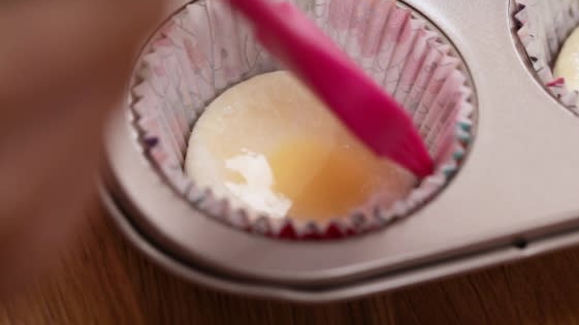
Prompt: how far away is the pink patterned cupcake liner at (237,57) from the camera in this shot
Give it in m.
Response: 0.298 m

